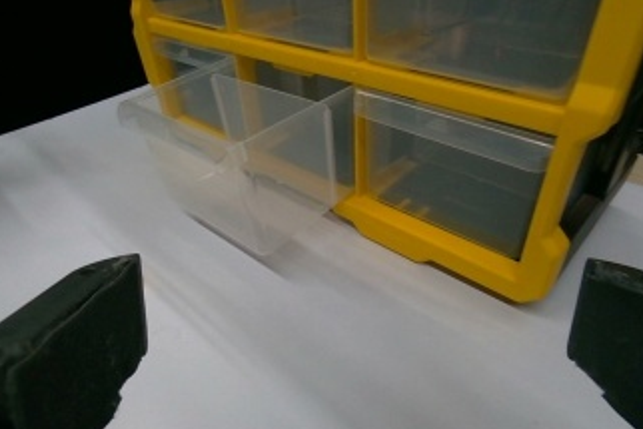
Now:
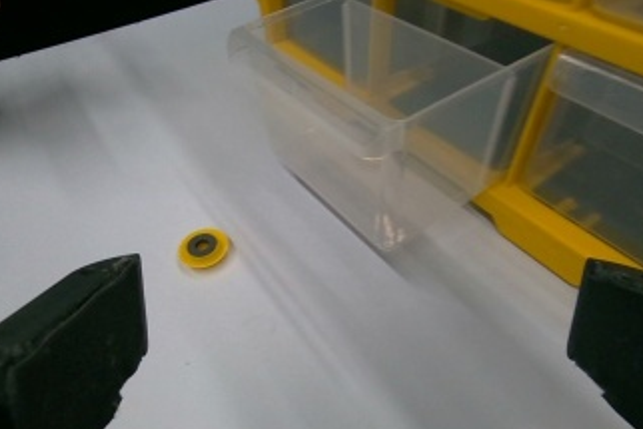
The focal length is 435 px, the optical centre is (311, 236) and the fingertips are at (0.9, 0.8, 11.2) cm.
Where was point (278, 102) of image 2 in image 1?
[167, 155]
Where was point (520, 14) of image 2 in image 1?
[328, 68]
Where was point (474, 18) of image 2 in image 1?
[305, 76]
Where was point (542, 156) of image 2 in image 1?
[381, 171]
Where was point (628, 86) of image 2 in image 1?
[396, 104]
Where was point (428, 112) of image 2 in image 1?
[261, 136]
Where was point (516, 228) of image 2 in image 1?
[369, 226]
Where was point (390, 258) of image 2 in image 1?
[272, 265]
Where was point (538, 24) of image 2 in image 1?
[340, 73]
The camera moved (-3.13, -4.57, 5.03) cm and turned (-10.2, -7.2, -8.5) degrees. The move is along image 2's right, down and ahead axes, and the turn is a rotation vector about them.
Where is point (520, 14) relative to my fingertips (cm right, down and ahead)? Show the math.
In image 1: (328, 68)
Lens distortion: small
Corrected for the turn = (328, 68) rotated by (10.2, 7.2, 8.5) degrees = (421, -23)
Shift in x = 421 − 520 = -99 px
Pixels from centre = 421 − 311 = 110 px
Depth = (focal length × move right − pixels from centre × move ahead) ÷ shift = (435 × (-3.13) − 110 × 5.03) ÷ (-99) = (-1361.55 − 553.3) ÷ (-99) = -1914.85 ÷ (-99) = 19.3 cm
Right of the camera ≈ 9.4 cm
Down from the camera ≈ -10.0 cm
Offset = (right, down, depth) − fingertips = (9.4, -10.0, 19.3) − (0.9, 0.8, 11.2) = (8.5, -10.8, 8.1) cm
Between the fingers? no
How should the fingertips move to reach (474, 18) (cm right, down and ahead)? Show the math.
In image 1: (305, 76)
Lens distortion: small
Corrected for the turn = (305, 76) rotated by (10.2, 7.2, 8.5) degrees = (394, -16)
Shift in x = 394 − 474 = -80 px
Pixels from centre = 394 − 311 = 83 px
Depth = (focal length × move right − pixels from centre × move ahead) ÷ shift = (435 × (-3.13) − 83 × 5.03) ÷ (-80) = (-1361.55 − 417.49) ÷ (-80) = -1779.04 ÷ (-80) = 22.2 cm
Right of the camera = (x − centre x) × depth ÷ focal length = (474 − 311) × 22.2 ÷ 435 = 8.3 cm
Down from the camera = (y − centre y) × depth ÷ focal length = (18 − 236) × 22.2 ÷ 435 = -11.1 cm
Offset = (right, down, depth) − fingertips = (8.3, -11.1, 22.2) − (0.9, 0.8, 11.2) = (7.4, -11.9, 11.0) cm
Between the fingers? no
